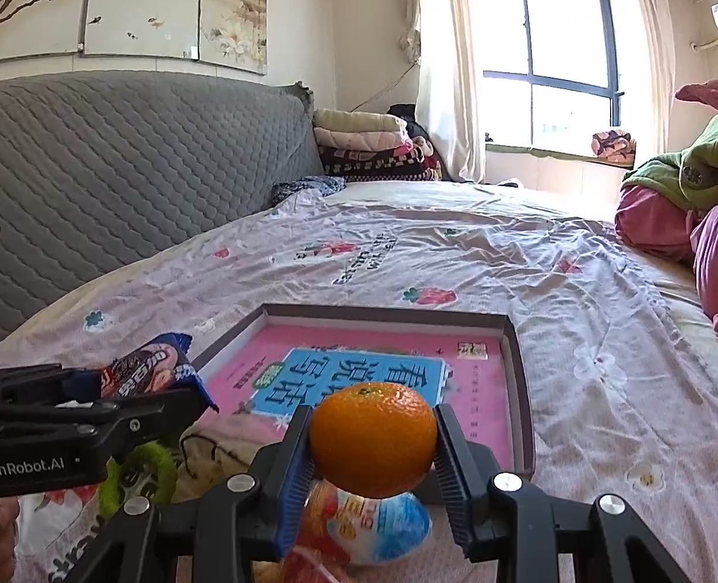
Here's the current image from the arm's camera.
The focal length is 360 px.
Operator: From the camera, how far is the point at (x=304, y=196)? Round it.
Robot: About 111cm
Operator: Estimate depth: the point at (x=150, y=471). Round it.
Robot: About 22cm
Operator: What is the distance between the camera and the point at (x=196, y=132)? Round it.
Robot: About 102cm
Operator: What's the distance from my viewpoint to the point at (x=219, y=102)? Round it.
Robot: About 113cm
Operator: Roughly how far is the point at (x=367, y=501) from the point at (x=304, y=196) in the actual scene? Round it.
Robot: About 105cm
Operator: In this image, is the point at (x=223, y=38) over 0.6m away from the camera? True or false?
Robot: True
